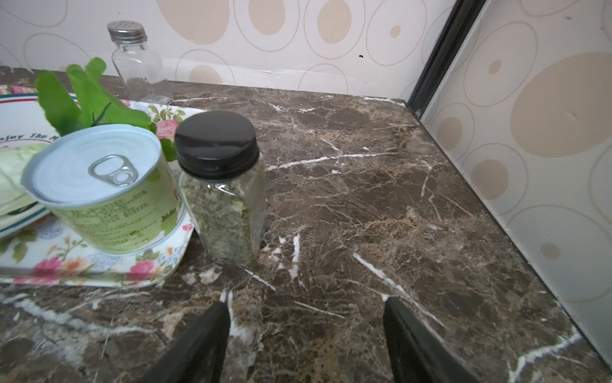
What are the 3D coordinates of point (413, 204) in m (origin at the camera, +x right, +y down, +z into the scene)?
(0.125, 0.016, 0.247)

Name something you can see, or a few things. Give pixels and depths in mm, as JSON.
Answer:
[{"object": "tray", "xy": [99, 265], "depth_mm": 161}, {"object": "spice jar", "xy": [222, 185], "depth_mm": 114}]

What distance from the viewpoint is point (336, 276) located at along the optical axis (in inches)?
7.16

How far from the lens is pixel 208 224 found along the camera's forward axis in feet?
0.458

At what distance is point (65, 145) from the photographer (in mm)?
149

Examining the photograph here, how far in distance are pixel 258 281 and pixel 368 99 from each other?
35.8 cm

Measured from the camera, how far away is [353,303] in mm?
170

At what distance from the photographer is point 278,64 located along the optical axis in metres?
0.395

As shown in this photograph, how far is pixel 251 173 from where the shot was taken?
120 millimetres

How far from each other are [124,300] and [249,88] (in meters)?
0.323

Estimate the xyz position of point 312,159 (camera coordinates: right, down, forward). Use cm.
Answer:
(1.0, -3.7, 27.3)

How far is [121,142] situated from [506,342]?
327 mm

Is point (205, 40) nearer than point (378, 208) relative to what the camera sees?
No

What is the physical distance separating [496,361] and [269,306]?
0.172 meters

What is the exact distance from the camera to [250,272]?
174 mm

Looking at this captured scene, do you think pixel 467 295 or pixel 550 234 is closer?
pixel 467 295

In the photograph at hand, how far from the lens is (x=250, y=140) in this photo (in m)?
0.113

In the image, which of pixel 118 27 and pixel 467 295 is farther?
pixel 118 27
